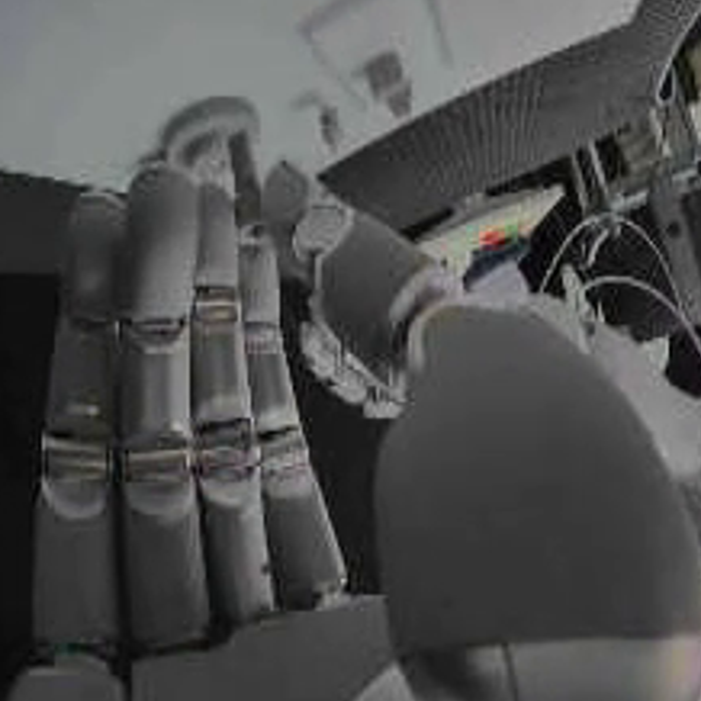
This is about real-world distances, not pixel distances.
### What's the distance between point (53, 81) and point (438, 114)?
About 30.3 cm

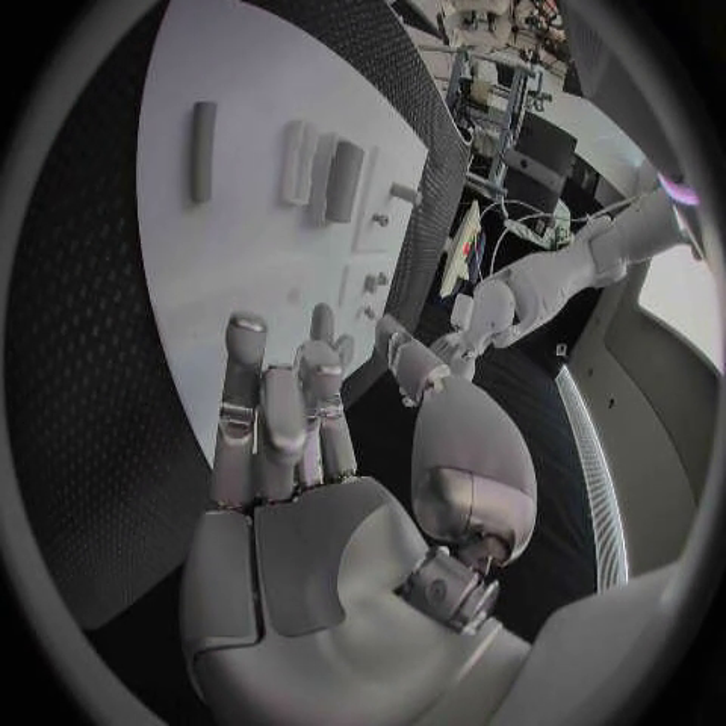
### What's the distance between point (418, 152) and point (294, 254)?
About 26.1 cm

